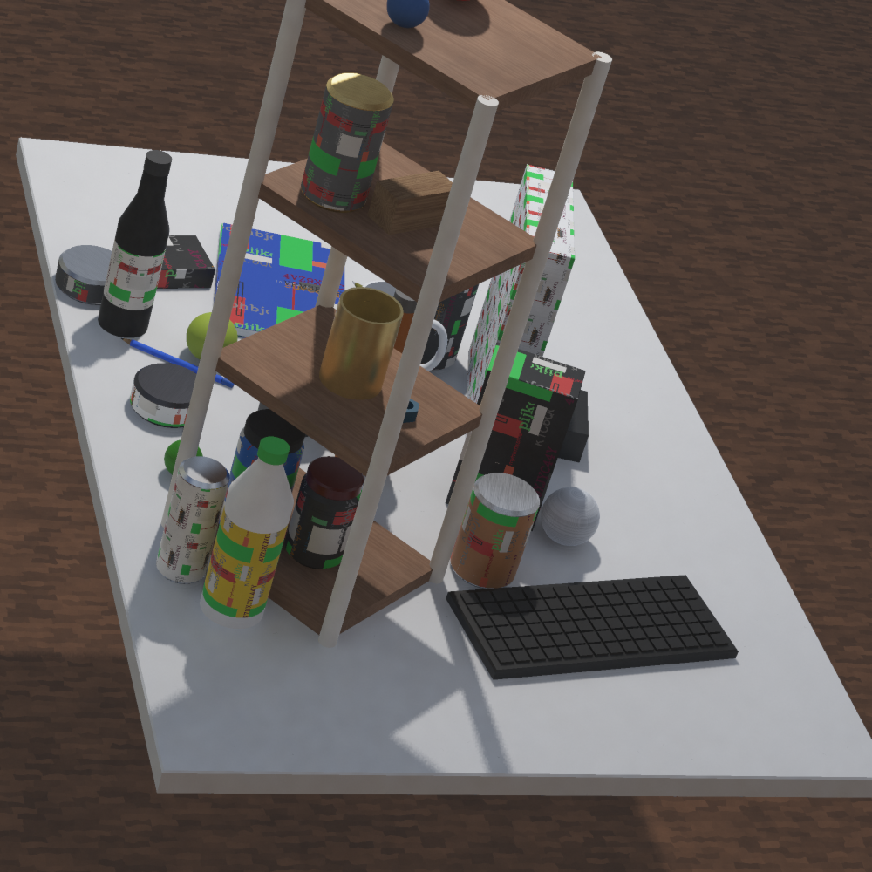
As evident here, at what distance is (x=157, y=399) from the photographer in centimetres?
286.7

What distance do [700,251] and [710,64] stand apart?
3.097 feet

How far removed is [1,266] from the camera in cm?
475.2

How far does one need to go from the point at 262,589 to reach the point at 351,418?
19.9cm

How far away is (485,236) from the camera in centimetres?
252.4

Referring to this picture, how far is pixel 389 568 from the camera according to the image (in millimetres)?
2751

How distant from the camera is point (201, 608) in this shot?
2.643 meters

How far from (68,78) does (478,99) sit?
323.9 centimetres

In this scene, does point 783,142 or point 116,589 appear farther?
point 783,142

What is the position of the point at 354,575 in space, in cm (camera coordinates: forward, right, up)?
(259.5, -8.3, -14.2)

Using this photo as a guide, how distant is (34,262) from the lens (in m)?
4.792

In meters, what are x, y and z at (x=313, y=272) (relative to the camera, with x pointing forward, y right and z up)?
(3.210, -0.154, 0.205)

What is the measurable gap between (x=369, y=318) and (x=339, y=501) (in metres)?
0.195

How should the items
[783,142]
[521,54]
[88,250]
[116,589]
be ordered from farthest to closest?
[783,142] > [88,250] > [116,589] > [521,54]

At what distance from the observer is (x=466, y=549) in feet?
9.098

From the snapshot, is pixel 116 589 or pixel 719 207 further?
pixel 719 207

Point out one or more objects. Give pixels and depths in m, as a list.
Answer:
- bottle (249, 540): 2.567 m
- pen (173, 360): 2.988 m

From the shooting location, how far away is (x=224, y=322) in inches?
101.92
